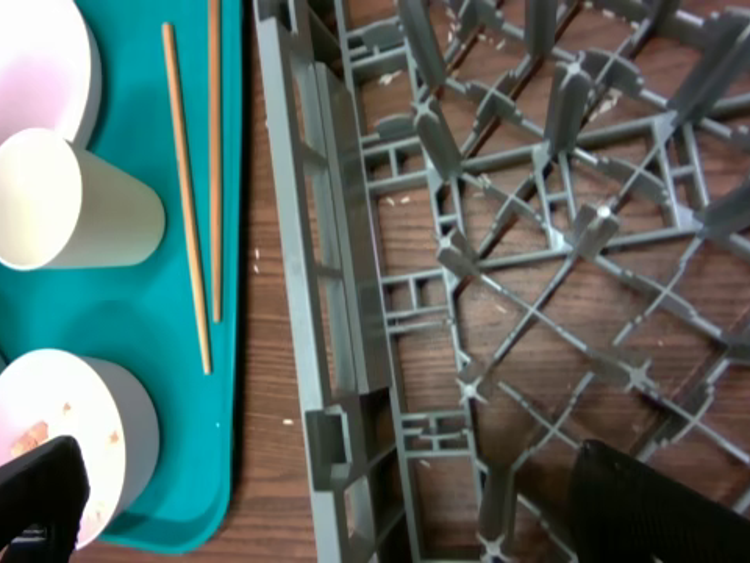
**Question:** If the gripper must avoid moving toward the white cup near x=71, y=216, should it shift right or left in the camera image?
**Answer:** Right.

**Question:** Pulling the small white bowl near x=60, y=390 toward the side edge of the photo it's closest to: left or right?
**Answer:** Left.

